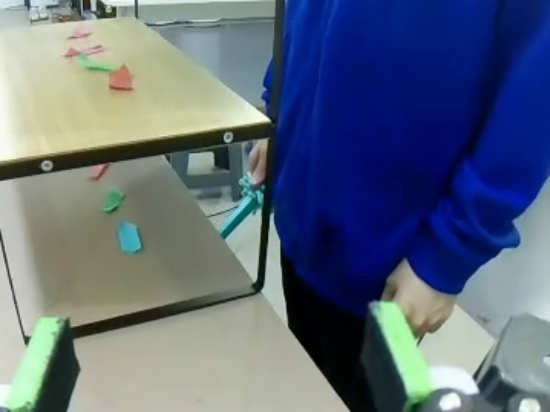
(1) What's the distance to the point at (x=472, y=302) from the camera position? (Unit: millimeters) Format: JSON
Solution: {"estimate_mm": 1838}
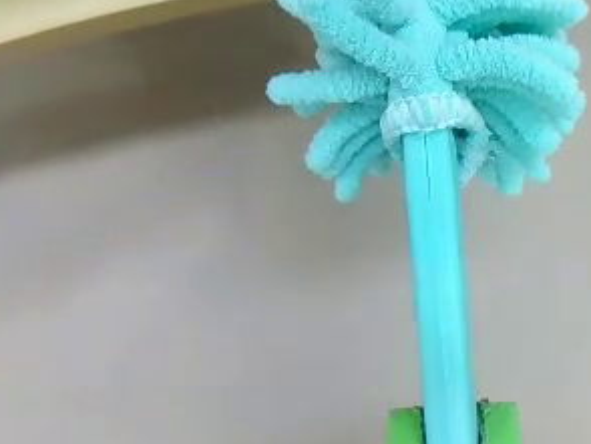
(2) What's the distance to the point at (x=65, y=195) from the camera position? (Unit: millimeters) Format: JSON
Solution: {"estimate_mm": 392}
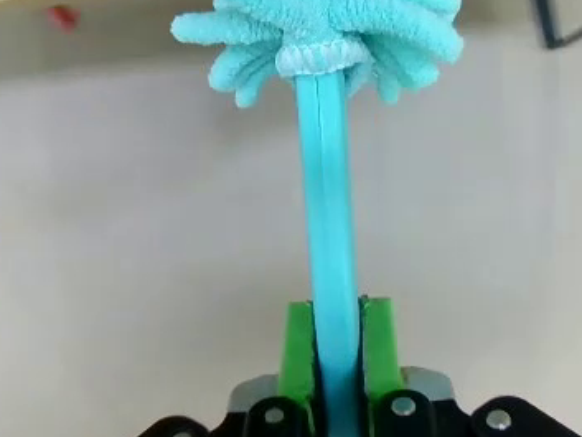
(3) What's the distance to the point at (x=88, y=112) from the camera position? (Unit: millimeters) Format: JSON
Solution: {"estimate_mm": 330}
